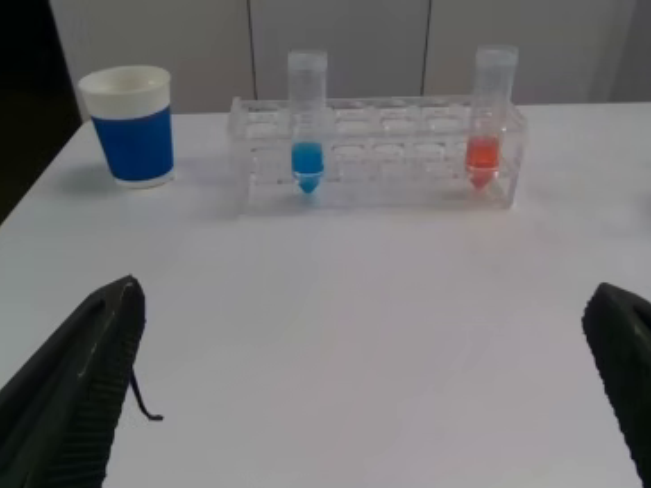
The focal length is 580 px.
A grasp on the blue-and-white paper cup located at (124, 90) requires a jaw opening of about 0.064 m.
Measured end to end, the blue-and-white paper cup located at (124, 90) is approximately 0.108 m.
The blue-and-white paper cup located at (124, 90) is at a depth of 0.519 m.
